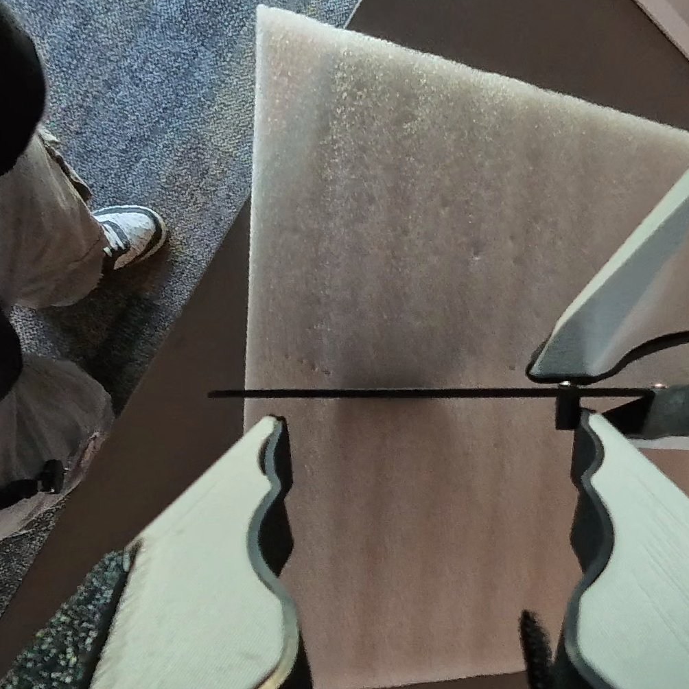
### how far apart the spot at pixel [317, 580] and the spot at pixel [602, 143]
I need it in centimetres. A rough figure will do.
27 centimetres

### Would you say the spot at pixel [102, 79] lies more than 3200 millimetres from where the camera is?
No

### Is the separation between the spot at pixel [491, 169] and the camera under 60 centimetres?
Yes

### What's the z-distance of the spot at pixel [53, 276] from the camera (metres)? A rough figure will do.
0.65 metres

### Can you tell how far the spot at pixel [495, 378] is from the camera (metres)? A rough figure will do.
0.28 metres

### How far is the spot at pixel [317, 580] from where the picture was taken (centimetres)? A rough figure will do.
27 centimetres

